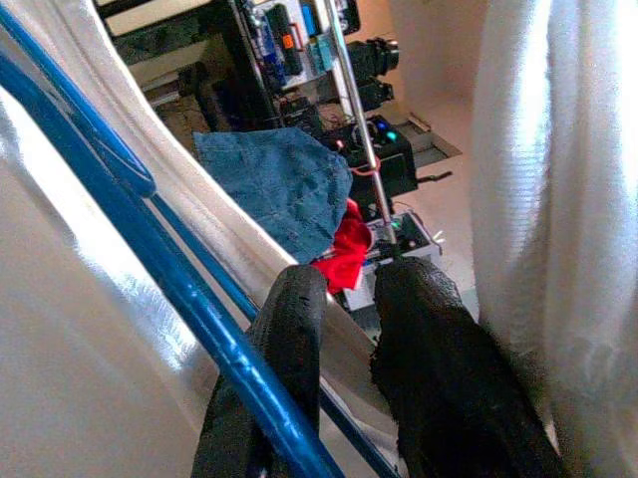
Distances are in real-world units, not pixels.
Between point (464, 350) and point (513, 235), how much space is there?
19mm

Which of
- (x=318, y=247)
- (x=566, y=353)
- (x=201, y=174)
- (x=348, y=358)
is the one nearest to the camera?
(x=566, y=353)

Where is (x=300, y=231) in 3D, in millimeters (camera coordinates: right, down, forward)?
(-43, -11, 872)

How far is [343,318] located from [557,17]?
0.074 m

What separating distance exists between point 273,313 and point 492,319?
0.037 metres

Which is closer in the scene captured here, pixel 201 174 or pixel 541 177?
pixel 541 177

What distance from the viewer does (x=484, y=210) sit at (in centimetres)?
6.4

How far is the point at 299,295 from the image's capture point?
76 mm

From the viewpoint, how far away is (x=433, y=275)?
0.082 m

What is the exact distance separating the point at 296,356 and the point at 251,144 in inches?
37.25

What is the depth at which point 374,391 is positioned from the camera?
0.092 metres

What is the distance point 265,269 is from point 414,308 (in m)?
0.054

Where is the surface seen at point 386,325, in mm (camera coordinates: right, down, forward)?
(14, 19, 84)

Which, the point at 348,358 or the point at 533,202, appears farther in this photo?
the point at 348,358

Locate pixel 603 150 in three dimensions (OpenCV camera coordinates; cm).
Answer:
(3.9, -1.2, 5.5)

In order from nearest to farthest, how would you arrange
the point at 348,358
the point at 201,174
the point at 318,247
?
the point at 348,358 → the point at 201,174 → the point at 318,247

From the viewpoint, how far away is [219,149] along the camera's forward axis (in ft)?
3.090

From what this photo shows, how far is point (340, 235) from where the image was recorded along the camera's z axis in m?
0.951

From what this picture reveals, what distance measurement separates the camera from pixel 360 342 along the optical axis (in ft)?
0.317

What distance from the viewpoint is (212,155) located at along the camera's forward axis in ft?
3.063

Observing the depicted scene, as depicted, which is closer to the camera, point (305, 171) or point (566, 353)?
point (566, 353)

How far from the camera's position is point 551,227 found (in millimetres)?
59

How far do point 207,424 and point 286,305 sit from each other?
23 mm
